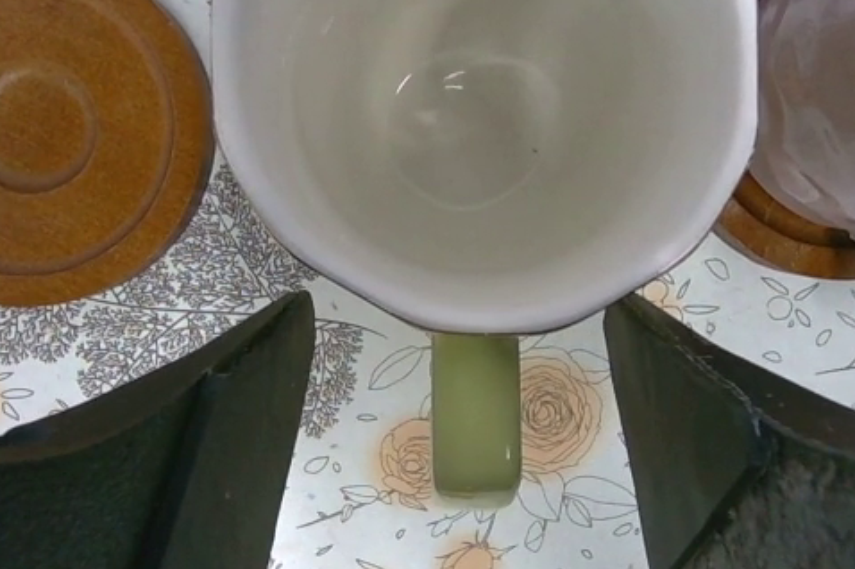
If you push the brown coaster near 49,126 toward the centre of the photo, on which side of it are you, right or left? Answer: left
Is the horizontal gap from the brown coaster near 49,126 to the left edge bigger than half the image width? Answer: no
